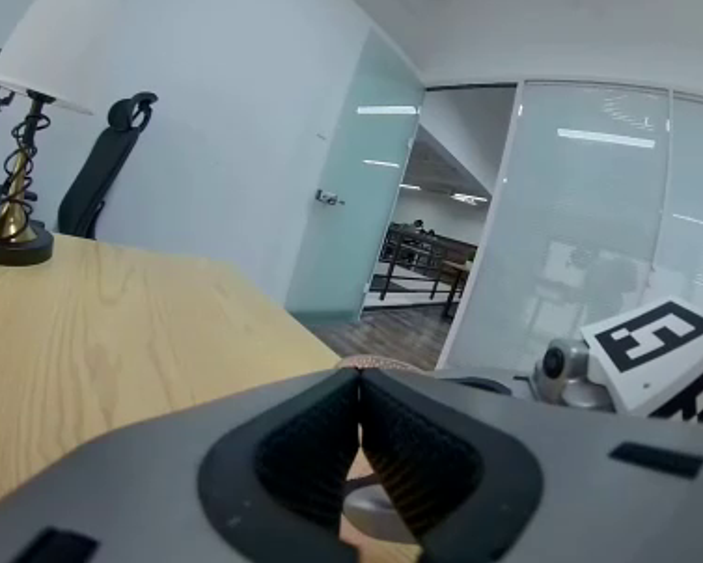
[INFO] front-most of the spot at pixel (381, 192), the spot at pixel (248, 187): spot at pixel (248, 187)
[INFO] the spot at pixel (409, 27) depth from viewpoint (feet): 6.3
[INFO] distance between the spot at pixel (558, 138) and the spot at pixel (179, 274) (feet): 7.1
